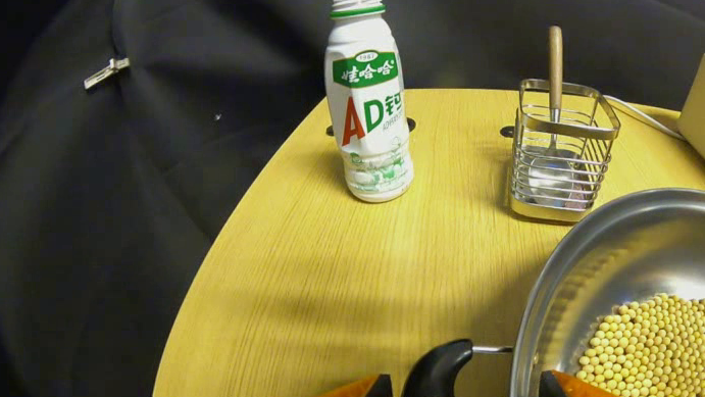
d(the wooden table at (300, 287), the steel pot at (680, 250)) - 10.5in
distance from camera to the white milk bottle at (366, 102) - 8.6in
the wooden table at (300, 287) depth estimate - 8.7in
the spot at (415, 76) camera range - 21.9in
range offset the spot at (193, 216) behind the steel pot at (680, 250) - 21.0in
